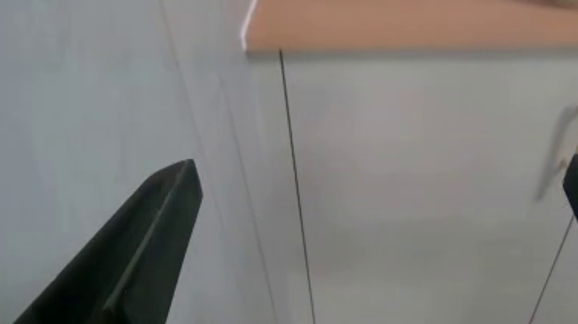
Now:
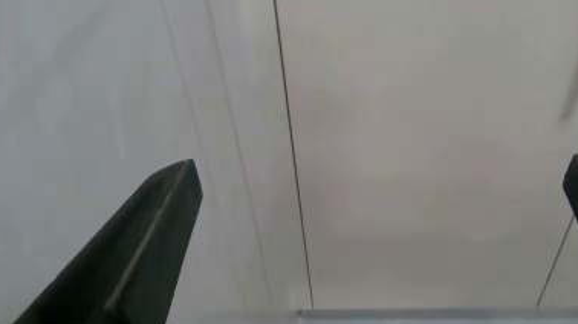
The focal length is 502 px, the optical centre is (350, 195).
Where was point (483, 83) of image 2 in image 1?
[466, 173]
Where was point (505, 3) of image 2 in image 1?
[483, 115]
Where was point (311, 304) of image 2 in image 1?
out of view
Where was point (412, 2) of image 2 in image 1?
[403, 114]
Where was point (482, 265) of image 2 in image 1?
[470, 312]
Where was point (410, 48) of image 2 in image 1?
[402, 148]
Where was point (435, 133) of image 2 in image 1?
[425, 211]
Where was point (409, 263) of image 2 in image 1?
[404, 310]
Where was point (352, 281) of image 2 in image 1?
out of view
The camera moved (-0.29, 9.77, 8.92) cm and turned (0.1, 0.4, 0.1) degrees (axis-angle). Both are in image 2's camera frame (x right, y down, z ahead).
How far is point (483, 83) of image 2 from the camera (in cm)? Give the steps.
Same point in image 1: (466, 173)
Lens distortion: small
With the camera's turn undone = (466, 173) rotated by (-0.1, -0.4, -0.1) degrees = (462, 174)
Disparity in y = 174 - 83 = 91 px
Pixels from centre = 174 - 195 = -21 px
Depth = (focal length * move down - pixels from centre * move ahead) / disparity = (502 * 9.77 - (-21) * 8.92) / 91 = (4904.54 - (-187.32)) / 91 = 5091.86 / 91 = 56.0 cm
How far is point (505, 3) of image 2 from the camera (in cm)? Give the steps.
Same point in image 1: (483, 115)
Lens distortion: small
With the camera's turn undone = (483, 115) rotated by (-0.1, -0.4, -0.1) degrees = (479, 116)
Disparity in y = 116 - 3 = 113 px
Pixels from centre = 116 - 195 = -79 px
Depth = (focal length * move down - pixels from centre * move ahead) / disparity = (502 * 9.77 - (-79) * 8.92) / 113 = (4904.54 - (-704.68)) / 113 = 5609.22 / 113 = 49.6 cm
